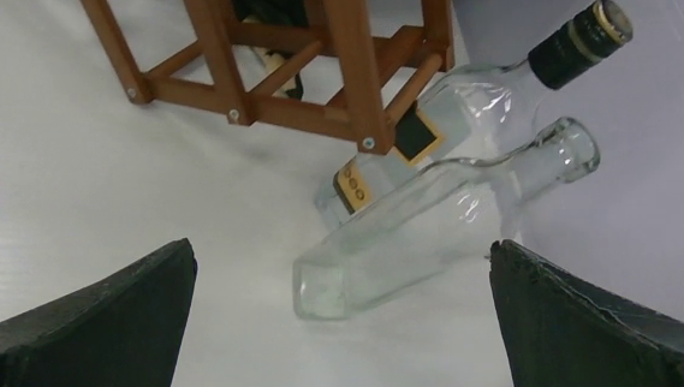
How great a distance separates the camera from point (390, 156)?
1.258 ft

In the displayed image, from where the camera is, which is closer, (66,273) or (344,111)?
(344,111)

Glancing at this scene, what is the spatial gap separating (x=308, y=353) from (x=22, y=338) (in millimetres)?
346

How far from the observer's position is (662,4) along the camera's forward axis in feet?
1.676

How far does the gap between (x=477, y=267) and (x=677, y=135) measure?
229 millimetres

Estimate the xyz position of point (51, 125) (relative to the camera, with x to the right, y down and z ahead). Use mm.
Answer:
(-212, -50, 379)

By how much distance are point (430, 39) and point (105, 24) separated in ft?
0.779

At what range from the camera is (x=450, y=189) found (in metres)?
0.293

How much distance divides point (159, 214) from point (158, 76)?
0.108 metres

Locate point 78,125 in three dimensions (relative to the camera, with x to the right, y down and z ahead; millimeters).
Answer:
(-197, -51, 389)

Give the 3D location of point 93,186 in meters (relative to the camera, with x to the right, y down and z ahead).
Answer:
(-0.180, -0.005, 0.376)

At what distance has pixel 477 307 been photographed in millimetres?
523

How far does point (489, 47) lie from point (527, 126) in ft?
1.332

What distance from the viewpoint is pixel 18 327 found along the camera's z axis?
8.6 cm

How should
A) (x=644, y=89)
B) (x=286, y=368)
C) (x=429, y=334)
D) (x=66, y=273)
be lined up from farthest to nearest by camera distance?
(x=644, y=89)
(x=429, y=334)
(x=286, y=368)
(x=66, y=273)

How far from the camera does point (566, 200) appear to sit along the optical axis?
0.580 m

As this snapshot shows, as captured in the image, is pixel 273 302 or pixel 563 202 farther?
pixel 563 202

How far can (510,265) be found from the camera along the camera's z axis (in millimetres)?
131

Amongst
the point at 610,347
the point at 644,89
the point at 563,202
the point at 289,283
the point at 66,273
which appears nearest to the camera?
the point at 610,347

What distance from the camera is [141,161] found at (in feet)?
1.322

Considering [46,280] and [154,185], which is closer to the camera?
[46,280]

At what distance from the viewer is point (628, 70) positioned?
534mm

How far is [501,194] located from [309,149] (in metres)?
0.253
